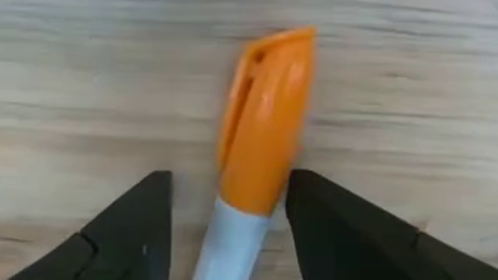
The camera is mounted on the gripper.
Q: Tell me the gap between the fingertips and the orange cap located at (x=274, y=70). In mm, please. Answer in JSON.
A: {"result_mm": 32}
